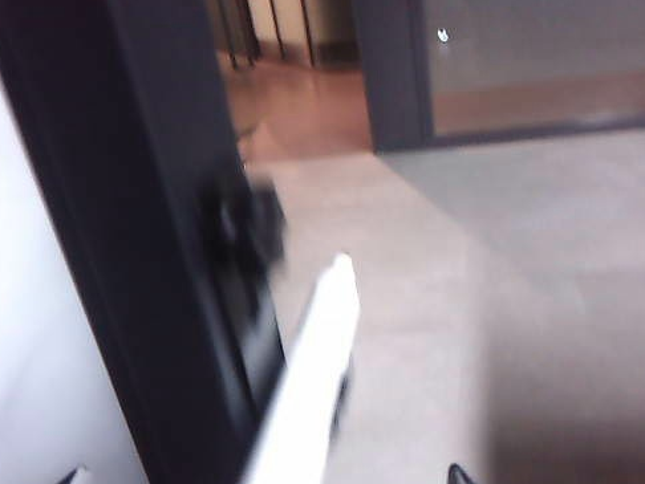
Next, the distance between the surface at (x=353, y=191) and the surface at (x=474, y=80). Use centimetres. -> The straight-line distance between the surface at (x=353, y=191) and the surface at (x=474, y=80) is 69 centimeters.
Please give distance of the surface at (x=280, y=11) from the surface at (x=197, y=235). Use centimetres. -> The distance of the surface at (x=280, y=11) from the surface at (x=197, y=235) is about 328 centimeters.
Quick one: depth of the surface at (x=280, y=11)? Use centimetres. -> The camera sees the surface at (x=280, y=11) at a depth of 316 centimeters.
distance camera the surface at (x=474, y=80)
Use centimetres. -> The range from the camera to the surface at (x=474, y=80) is 253 centimeters.
Where along the depth axis is the surface at (x=416, y=267), counting from the camera? Use centimetres. -> The camera is separated from the surface at (x=416, y=267) by 189 centimeters.
is the surface at (x=197, y=235) behind the surface at (x=353, y=191) depth-wise -> no
Say whether the surface at (x=347, y=442) is located less than 200 centimeters from the camera that shot this. -> yes
